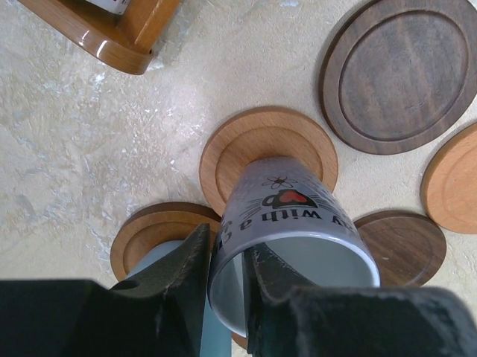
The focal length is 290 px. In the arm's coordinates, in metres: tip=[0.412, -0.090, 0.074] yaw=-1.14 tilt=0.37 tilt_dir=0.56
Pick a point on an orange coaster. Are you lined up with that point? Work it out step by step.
Orange coaster: at (269, 132)
Going straight down, the gripper lands at: (226, 229)
Offset right in the image ≈ 0.022 m
Offset up in the image ≈ 0.037 m
Image right, in the arm's axes = (cos(yaw), sin(yaw)) = (cos(-1.14), sin(-1.14)) = (0.418, -0.909)
Image up, in the arm's axes = (-sin(yaw), cos(yaw)) = (0.909, 0.418)
Move = offset right · image right + offset up · image up = 0.022 · (0.418, -0.909) + 0.037 · (0.909, 0.418) = (0.043, -0.005) m
Goal = tip + move = (0.412, -0.090) + (0.043, -0.005) = (0.455, -0.095) m
Length of the move = √(0.043² + (-0.005)²) = 0.043 m
Lined up (within 0.02 m)? 0.043 ≥ 0.02, so no
